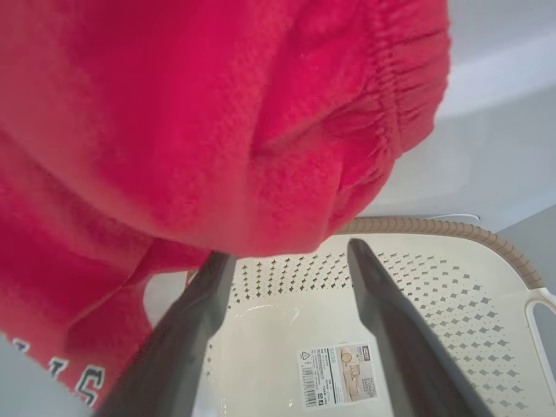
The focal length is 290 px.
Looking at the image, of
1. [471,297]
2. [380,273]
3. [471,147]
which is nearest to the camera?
[380,273]

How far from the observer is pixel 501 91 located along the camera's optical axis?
117 millimetres

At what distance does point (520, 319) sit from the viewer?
8.63 inches

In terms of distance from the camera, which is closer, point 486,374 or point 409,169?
point 409,169

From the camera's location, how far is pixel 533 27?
0.10m

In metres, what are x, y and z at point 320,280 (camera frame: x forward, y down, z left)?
(0.310, 0.079, -0.047)

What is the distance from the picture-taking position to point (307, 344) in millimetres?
308

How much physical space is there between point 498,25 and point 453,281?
0.23 meters

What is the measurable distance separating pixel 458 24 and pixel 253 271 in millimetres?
225

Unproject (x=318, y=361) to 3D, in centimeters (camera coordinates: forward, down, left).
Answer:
(30.2, 16.3, -4.4)

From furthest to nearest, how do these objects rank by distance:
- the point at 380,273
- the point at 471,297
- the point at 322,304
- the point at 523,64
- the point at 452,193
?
the point at 322,304
the point at 471,297
the point at 452,193
the point at 523,64
the point at 380,273

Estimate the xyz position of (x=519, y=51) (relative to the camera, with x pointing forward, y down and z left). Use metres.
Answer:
(0.106, -0.065, -0.100)

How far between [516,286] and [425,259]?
0.07 meters

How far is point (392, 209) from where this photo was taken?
216 mm

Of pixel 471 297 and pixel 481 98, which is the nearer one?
pixel 481 98

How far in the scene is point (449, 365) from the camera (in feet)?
0.18

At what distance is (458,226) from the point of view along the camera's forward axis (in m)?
0.23

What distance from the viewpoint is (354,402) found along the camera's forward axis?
28.8 centimetres

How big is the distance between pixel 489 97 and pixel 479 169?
0.07 metres

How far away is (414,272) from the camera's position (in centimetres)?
28.0

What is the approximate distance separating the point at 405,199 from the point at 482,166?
0.172 feet

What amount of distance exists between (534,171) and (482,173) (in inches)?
1.59
